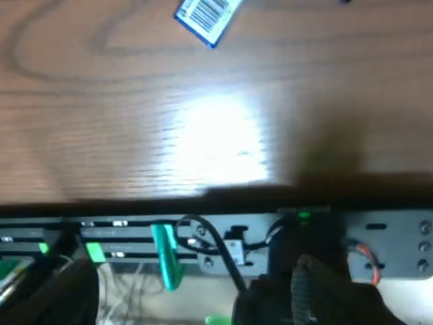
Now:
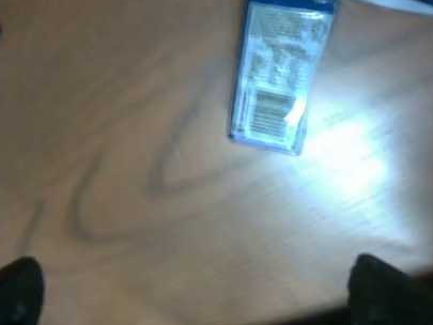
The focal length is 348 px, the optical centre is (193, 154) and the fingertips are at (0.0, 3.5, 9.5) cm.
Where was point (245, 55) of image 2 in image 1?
out of view
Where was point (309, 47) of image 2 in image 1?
out of view
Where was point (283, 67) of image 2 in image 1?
out of view
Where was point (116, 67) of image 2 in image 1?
out of view
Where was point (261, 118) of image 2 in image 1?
[201, 11]
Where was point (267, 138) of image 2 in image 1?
[199, 27]
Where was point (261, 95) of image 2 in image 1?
out of view
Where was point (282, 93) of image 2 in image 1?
out of view
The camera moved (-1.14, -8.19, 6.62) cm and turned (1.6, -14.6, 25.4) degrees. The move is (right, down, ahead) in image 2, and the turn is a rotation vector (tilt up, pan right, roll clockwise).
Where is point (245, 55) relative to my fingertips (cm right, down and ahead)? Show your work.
In image 1: out of view, so can't triangulate
Estimated depth ≈ 16.2 cm
Right of the camera = (x - centre x) × depth / focal length = (245 - 193) × 16.2 / 348 = 2.4 cm
Down from the camera = (y - centre y) × depth / focal length = (55 - 154) × 16.2 / 348 = -4.6 cm
Offset = (right, down, depth) - fingertips = (2.4, -4.6, 16.2) - (0.0, 3.5, 9.5) = (2.4, -8.1, 6.7) cm
If I closed now, would that point be between the fingertips? no
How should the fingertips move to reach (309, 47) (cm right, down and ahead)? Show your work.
In image 1: out of view, so can't triangulate
Estimated depth ≈ 15.1 cm
Right of the camera = (x - centre x) × depth / focal length = (309 - 193) × 15.1 / 348 = 5.0 cm
Down from the camera = (y - centre y) × depth / focal length = (47 - 154) × 15.1 / 348 = -4.6 cm
Offset = (right, down, depth) - fingertips = (5.0, -4.6, 15.1) - (0.0, 3.5, 9.5) = (5.0, -8.1, 5.6) cm
If I closed now, would that point be between the fingertips? no
